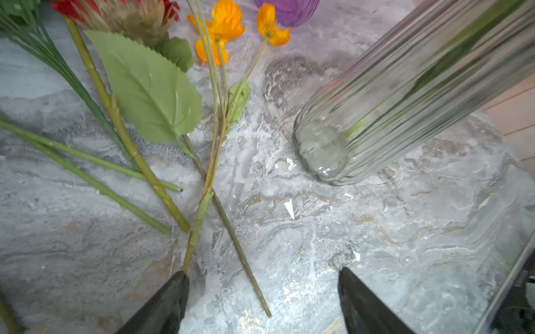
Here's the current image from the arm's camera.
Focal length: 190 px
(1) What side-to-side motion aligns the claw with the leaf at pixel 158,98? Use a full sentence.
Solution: For the fingers to line up with the leaf at pixel 158,98, the hand should shift 0.09 m left.
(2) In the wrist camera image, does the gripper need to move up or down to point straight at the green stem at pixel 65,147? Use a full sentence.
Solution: In the camera picture, the jaws need to travel toward the green stem at pixel 65,147 by going up.
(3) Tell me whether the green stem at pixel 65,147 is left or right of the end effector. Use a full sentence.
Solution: Aligning the TCP with the green stem at pixel 65,147 requires a shift to the left.
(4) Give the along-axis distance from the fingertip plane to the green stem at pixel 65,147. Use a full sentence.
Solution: In the pointing direction, the distance still to close between the jaws and the green stem at pixel 65,147 is 0.09 m.
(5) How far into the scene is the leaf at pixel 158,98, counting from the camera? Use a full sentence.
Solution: Seen from the camera, the leaf at pixel 158,98 lies at a depth of 0.16 m.
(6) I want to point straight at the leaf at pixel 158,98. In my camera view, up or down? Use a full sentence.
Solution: In image space, the end effector points at the leaf at pixel 158,98 after moving up.
